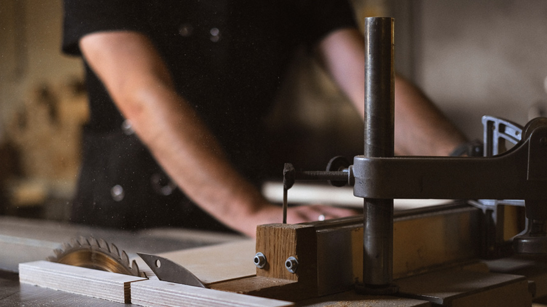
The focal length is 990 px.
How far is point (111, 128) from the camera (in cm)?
162.7
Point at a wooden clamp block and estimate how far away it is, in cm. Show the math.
Pixel: (278, 256)
Edges: (283, 224), (292, 299)
Size in the image = √((292 − 283)² + (299 − 224)²) = 76 px
True size ≈ 9.9 cm
Depth = focal length × true size / size in the image = 990 × 9.9 / 76 = 129.0 cm
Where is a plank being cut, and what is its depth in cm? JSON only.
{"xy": [214, 304], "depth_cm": 120.1}
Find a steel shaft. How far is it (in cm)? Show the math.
Pixel: (379, 148)
Edges: (377, 290), (379, 19)
Size in the image = √((379 − 377)² + (290 − 19)²) = 271 px
True size ≈ 35.1 cm
Depth = focal length × true size / size in the image = 990 × 35.1 / 271 = 128.2 cm
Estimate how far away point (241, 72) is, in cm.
160.9
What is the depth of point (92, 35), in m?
1.902
